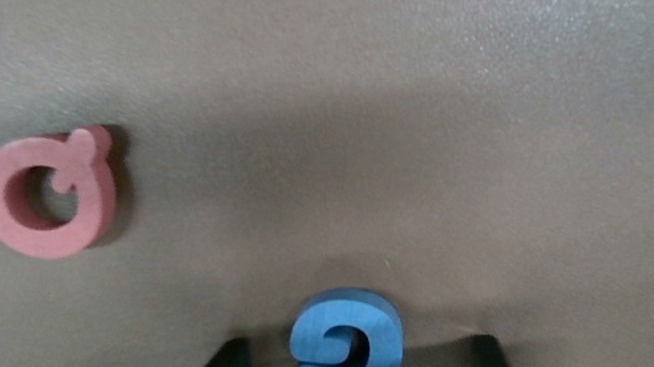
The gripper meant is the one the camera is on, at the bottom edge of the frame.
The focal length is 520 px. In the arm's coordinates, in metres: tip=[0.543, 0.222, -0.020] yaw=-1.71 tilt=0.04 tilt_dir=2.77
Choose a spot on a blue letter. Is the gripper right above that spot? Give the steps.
Blue letter: pixel (348, 345)
Going straight down, the gripper lands at: (359, 355)
Gap right in the picture ≈ -0.001 m
Gap up in the picture ≈ 0.015 m
Picture right, in the arm's axes = (cos(yaw), sin(yaw)) = (cos(-1.71), sin(-1.71)) = (-0.139, -0.990)
Picture up, in the arm's axes = (-sin(yaw), cos(yaw)) = (0.990, -0.139)
Move = gap right × picture right + gap up × picture up = -0.001 × (-0.139, -0.990) + 0.015 × (0.990, -0.139) = (0.015, -0.001) m
Target = tip + move = (0.543, 0.222) + (0.015, -0.001) = (0.558, 0.221) m
Length of the move = √(0.015² + (-0.001)²) = 0.015 m
Lined up (within 0.02 m)? 0.015 < 0.02, so yes
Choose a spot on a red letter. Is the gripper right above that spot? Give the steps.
Red letter: pixel (48, 194)
Going straight down, the gripper lands at: (359, 355)
Gap right in the picture ≈ -0.083 m
Gap up in the picture ≈ 0.057 m
Picture right, in the arm's axes = (cos(yaw), sin(yaw)) = (cos(-1.71), sin(-1.71)) = (-0.139, -0.990)
Picture up, in the arm's axes = (-sin(yaw), cos(yaw)) = (0.990, -0.139)
Move = gap right × picture right + gap up × picture up = -0.083 × (-0.139, -0.990) + 0.057 × (0.990, -0.139) = (0.068, 0.074) m
Target = tip + move = (0.543, 0.222) + (0.068, 0.074) = (0.611, 0.296) m
Length of the move = √(0.068² + 0.074²) = 0.100 m
Lined up (within 0.02 m)? 0.100 ≥ 0.02, so no
